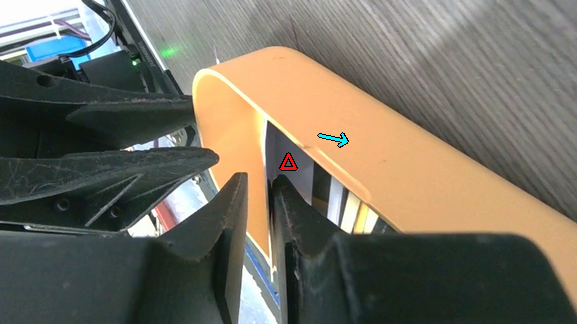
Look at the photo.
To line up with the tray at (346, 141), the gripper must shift right.
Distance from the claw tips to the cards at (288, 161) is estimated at 1.8 centimeters.
